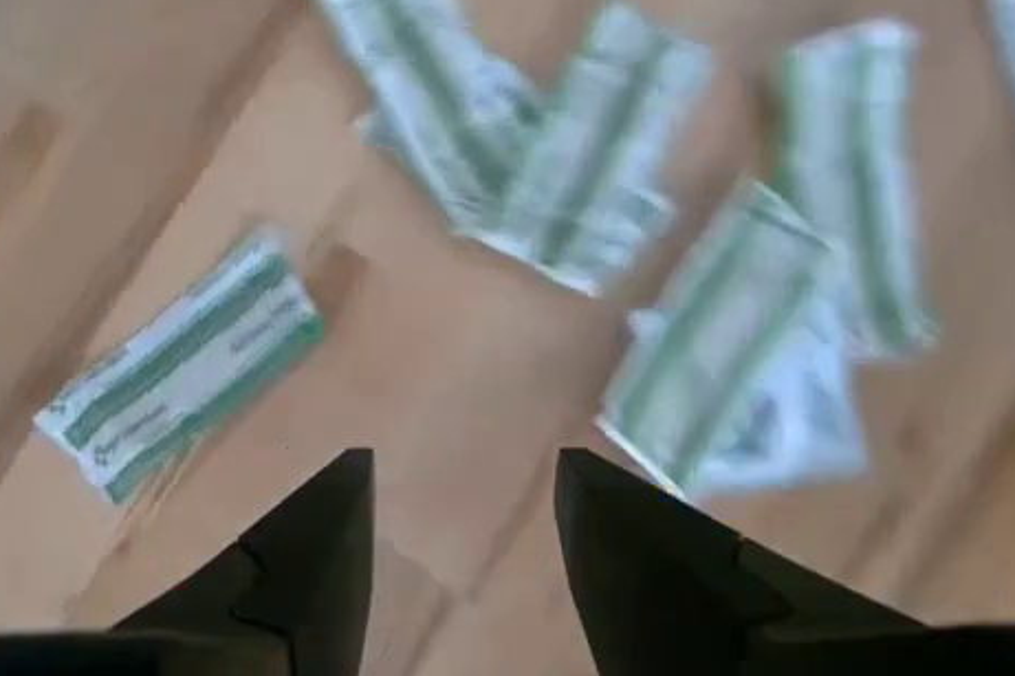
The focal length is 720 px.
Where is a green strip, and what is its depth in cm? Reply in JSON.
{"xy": [175, 355], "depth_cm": 20.4}
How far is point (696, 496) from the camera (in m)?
0.191
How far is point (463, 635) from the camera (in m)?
0.193
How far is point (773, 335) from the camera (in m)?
0.192
